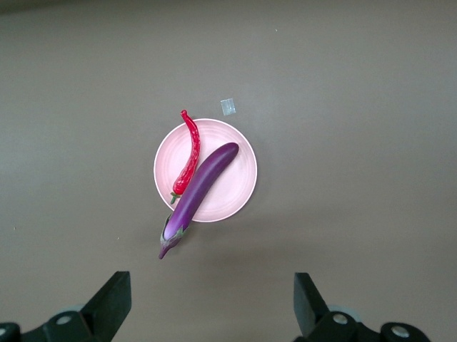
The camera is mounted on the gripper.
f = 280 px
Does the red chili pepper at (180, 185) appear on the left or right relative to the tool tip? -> Left, I think.
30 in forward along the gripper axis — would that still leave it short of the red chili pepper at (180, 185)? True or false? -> false
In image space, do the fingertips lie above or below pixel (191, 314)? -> The fingertips appear above pixel (191, 314) in the image.
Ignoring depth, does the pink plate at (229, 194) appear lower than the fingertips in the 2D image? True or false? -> False.
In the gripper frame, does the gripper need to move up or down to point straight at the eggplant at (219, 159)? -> It's up.
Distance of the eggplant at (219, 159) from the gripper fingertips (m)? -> 0.355 m.
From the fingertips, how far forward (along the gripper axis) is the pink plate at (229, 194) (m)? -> Looks like 0.372 m.
